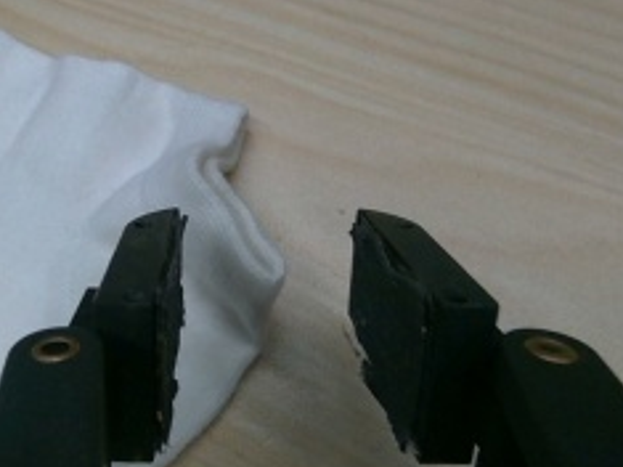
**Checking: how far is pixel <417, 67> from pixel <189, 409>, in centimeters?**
10.5 cm

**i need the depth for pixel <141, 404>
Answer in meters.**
0.069 m

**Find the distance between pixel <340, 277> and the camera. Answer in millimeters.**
131 mm

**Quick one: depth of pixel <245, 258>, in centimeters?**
10.2 cm

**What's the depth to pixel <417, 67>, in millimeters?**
159 mm

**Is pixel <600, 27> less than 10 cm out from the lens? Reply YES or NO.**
NO

